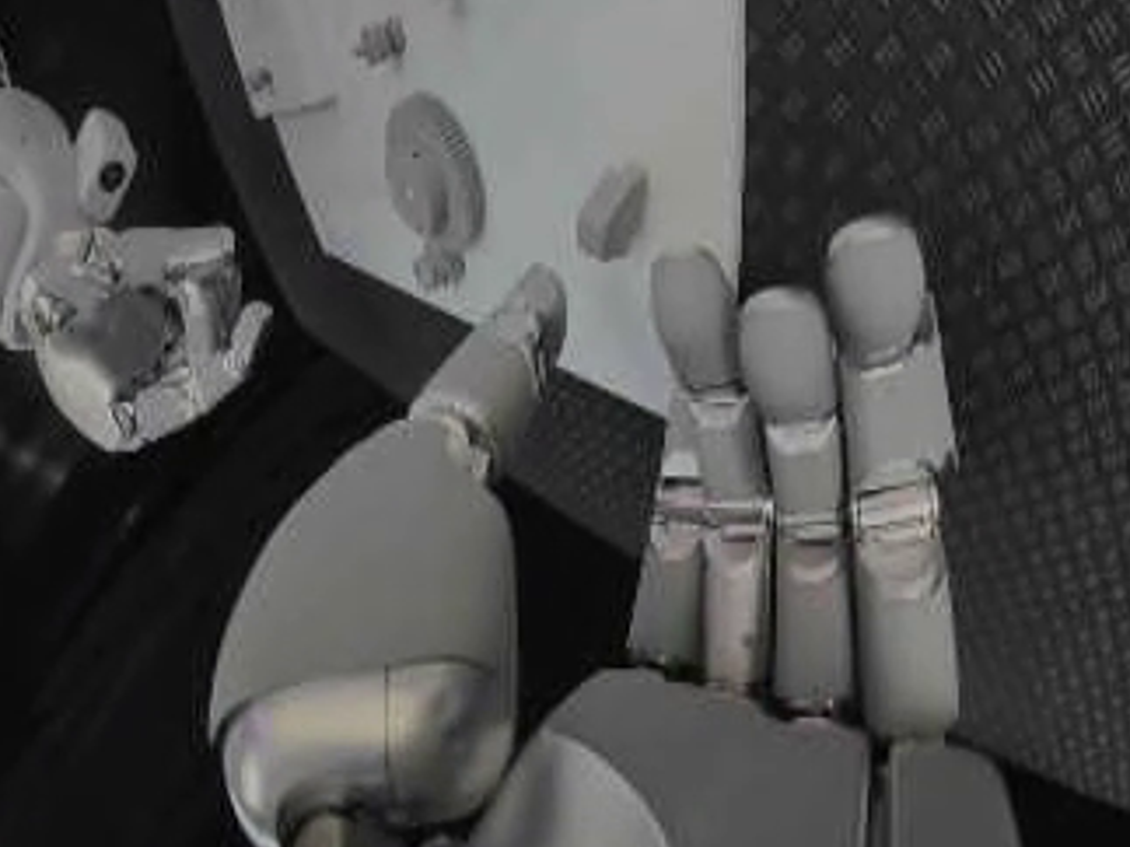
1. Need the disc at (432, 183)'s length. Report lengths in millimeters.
74
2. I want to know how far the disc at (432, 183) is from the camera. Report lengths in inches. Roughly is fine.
7
